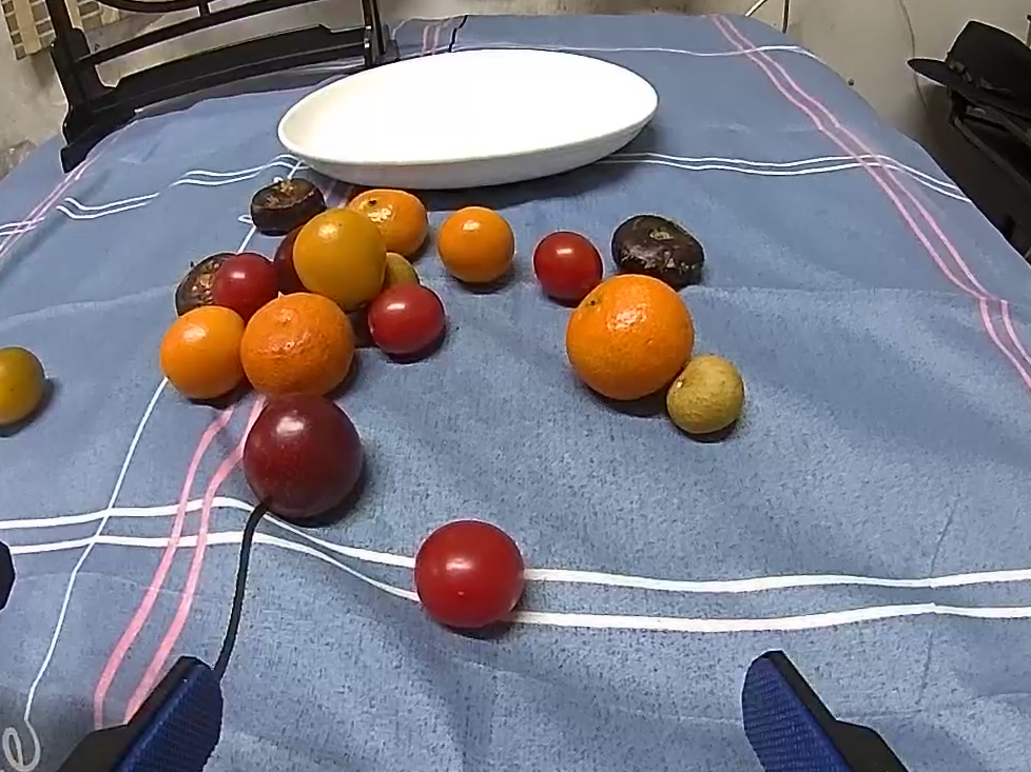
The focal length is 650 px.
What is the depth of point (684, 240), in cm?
27.0
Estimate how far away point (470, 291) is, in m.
0.285
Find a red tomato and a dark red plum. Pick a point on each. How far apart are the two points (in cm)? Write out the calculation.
Red tomato: pixel (469, 573), depth ≈ 16.5 cm
Dark red plum: pixel (304, 455), depth ≈ 19.0 cm
Offset in the image plane ≈ 5.9 cm
Depth offset = 19.0 − 16.5 = 2.5 cm
Distance = √(offset in the image plane² + depth offset²) = √(5.9² + 2.5²) = 6.4 cm
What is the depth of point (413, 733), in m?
0.144
